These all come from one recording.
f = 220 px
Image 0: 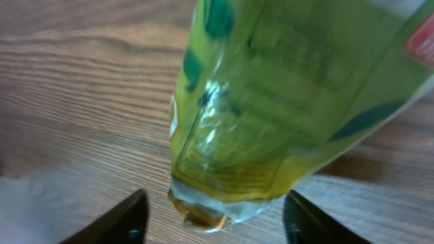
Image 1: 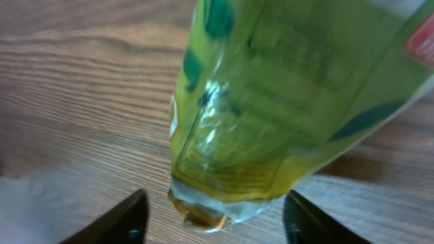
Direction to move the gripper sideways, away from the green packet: left.
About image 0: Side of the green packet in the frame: right.
